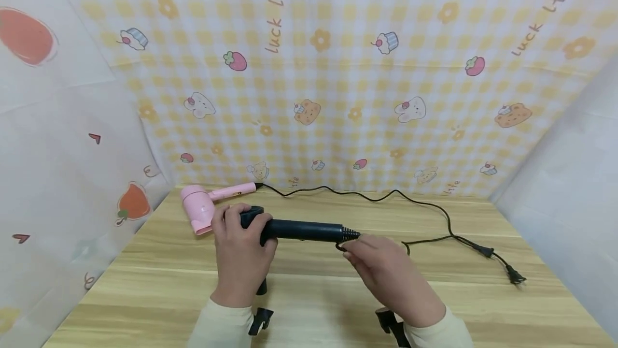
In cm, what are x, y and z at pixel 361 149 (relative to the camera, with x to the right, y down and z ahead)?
(13.3, -7.4, 61.3)

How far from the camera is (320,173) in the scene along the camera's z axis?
0.679 m

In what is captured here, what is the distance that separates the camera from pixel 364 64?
1.534 ft

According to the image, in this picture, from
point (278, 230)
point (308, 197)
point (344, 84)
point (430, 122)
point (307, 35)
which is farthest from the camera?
point (308, 197)

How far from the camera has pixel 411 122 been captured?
55.5 centimetres

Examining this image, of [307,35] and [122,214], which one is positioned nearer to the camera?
[307,35]

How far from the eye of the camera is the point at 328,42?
1.430ft

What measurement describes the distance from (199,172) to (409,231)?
630 millimetres

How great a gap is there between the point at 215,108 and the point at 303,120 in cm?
21.2

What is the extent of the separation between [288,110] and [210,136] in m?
0.232

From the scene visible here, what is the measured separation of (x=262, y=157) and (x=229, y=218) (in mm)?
330

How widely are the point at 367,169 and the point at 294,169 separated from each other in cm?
21.4

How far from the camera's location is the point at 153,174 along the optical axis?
619mm

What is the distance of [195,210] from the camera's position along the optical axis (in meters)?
0.552

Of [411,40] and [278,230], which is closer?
[278,230]

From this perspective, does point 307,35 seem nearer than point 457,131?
Yes

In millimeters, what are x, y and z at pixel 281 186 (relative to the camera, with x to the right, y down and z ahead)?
(-99, 46, 712)

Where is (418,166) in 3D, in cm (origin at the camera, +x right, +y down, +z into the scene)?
(30.7, -2.2, 65.3)

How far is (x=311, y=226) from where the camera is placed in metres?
0.368

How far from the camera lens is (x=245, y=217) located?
365 mm

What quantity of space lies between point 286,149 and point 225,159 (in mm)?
182

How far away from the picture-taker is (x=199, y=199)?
0.575 m

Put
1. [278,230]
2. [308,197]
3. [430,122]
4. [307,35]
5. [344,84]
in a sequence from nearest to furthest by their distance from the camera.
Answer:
[278,230]
[307,35]
[344,84]
[430,122]
[308,197]
